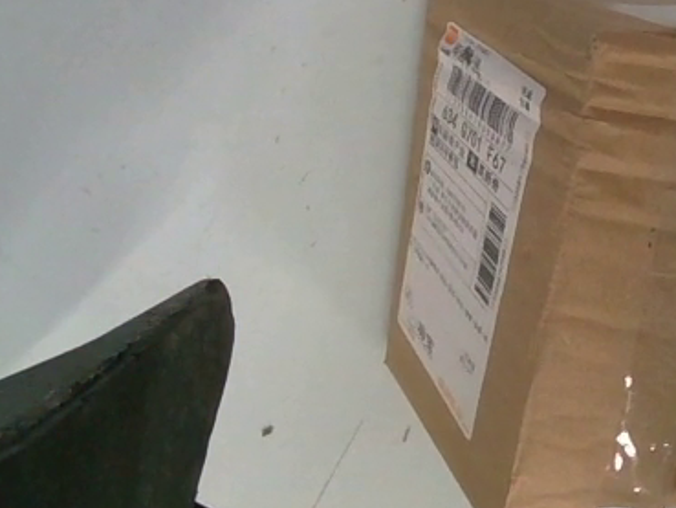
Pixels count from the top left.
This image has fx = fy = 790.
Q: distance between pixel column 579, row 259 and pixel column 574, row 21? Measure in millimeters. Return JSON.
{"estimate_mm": 66}
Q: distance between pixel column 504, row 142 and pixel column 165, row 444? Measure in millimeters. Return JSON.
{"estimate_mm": 148}
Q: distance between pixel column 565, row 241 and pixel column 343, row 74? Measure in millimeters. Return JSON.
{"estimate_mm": 127}
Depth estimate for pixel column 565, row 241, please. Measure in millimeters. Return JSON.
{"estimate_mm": 211}
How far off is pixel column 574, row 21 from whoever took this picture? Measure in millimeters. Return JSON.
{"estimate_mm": 203}
